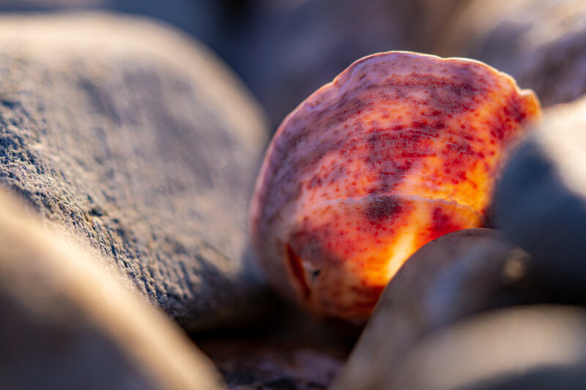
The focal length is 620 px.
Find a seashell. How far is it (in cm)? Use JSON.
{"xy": [380, 173], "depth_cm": 5.4}
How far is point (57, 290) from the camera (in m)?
0.039
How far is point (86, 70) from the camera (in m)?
0.072
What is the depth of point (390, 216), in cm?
5.4
